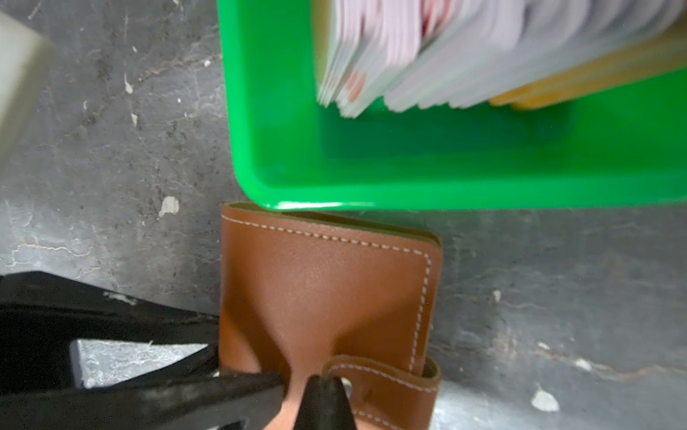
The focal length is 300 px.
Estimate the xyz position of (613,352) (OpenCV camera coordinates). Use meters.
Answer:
(0.082, 0.039, 0.096)

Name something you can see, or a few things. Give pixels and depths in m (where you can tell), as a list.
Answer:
- green tray [425, 173]
- credit cards [471, 30]: 0.048 m
- card holder [329, 285]: 0.097 m

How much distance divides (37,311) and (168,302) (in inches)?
2.30

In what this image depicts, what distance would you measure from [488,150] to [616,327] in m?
0.063

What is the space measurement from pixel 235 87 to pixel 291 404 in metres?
0.100

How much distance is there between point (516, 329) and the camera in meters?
0.102

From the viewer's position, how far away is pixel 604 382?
0.322ft

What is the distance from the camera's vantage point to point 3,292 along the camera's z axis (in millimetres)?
82

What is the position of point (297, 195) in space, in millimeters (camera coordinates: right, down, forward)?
(-11, -4, 70)

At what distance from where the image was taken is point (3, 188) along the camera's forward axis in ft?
0.518

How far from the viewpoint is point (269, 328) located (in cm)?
10.5

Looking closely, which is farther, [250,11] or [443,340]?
[443,340]

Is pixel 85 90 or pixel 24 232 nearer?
pixel 85 90

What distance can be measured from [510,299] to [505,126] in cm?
5.2

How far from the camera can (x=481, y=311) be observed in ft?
0.340

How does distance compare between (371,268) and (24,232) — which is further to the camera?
(24,232)

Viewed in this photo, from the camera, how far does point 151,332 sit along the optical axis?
10.0 centimetres

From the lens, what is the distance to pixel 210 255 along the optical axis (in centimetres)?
12.8
